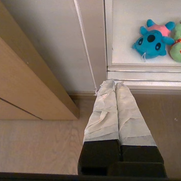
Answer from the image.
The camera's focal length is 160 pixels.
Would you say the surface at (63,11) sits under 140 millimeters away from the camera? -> nope
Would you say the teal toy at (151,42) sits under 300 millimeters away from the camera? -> nope
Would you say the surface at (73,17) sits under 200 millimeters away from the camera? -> nope
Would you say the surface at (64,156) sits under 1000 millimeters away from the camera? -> yep
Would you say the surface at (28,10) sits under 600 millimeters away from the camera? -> yep
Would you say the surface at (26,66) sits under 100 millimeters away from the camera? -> nope
